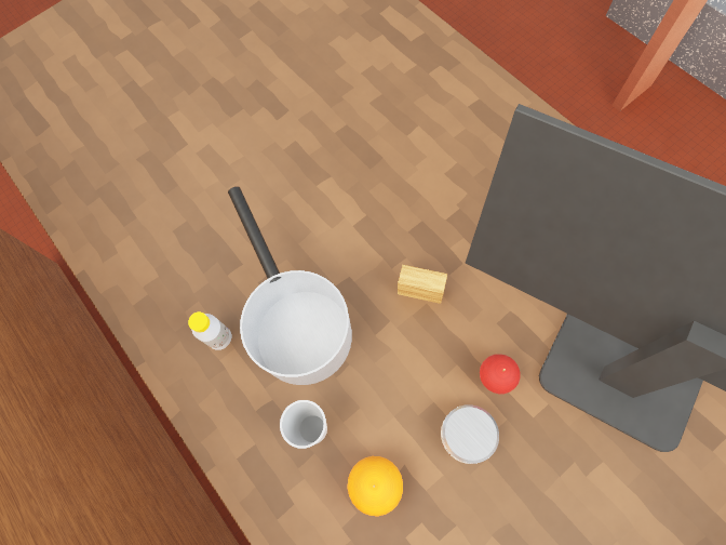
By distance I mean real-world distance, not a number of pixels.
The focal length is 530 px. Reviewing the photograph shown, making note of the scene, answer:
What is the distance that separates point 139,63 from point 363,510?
1.01m

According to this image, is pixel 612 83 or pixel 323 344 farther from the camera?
pixel 612 83

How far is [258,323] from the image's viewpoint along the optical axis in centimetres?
89.9

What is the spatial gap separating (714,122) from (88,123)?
2012 mm

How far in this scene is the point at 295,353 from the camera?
2.910ft

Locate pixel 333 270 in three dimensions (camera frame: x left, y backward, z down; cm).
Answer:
(5.4, -94.0, -0.3)

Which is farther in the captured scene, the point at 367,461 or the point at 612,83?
the point at 612,83

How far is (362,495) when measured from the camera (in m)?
0.74

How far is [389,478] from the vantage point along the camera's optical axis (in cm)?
74.8

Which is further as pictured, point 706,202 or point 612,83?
point 612,83

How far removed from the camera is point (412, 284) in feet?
2.83

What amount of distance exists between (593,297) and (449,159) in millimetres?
435

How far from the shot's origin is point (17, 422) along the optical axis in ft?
3.10

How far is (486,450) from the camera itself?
30.97 inches

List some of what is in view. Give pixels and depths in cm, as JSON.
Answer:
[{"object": "pot", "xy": [292, 316], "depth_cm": 91.0}, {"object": "monitor", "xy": [659, 283], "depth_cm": 56.9}, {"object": "can", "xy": [470, 434], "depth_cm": 79.6}, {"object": "bottle", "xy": [210, 330], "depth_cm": 82.4}]

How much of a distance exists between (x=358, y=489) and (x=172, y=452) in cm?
100.4

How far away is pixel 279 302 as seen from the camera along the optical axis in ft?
3.02

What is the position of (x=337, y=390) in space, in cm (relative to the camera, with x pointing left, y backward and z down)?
(4.3, -86.5, 19.5)
